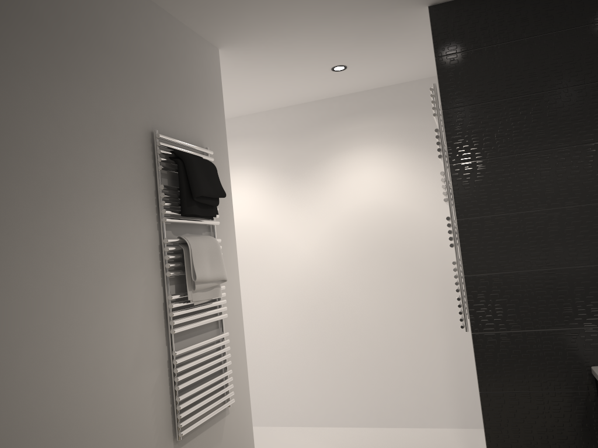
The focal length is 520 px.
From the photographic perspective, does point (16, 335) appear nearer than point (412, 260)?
Yes

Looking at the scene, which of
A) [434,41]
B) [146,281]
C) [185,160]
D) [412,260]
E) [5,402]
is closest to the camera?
[5,402]

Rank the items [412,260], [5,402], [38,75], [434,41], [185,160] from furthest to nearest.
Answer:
[412,260] → [434,41] → [185,160] → [38,75] → [5,402]

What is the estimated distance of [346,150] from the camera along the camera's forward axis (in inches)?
158

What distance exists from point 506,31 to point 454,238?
3.47ft

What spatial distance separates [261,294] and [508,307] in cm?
216

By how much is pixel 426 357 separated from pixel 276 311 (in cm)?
120

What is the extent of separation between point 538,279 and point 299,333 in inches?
81.9

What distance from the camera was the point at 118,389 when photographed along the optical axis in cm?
183

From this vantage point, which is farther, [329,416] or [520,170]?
[329,416]

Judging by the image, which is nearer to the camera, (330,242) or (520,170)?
(520,170)

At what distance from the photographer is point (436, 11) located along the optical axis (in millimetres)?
2674

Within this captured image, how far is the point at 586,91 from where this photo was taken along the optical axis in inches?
95.4

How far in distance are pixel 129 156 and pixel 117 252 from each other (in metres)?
0.40

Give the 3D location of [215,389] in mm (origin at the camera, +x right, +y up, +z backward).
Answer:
(-383, -834, -2363)

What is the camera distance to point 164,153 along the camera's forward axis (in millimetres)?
2226

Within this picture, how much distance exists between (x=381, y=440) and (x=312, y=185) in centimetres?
191

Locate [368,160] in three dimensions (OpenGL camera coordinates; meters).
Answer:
(0.53, 0.36, -3.96)

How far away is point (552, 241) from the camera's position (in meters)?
2.43

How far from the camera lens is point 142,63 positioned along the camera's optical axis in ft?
7.31

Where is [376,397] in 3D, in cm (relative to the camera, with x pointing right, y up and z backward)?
(58, -141, -384)

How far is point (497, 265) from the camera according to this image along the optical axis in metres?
2.50

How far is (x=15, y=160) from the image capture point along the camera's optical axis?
154cm
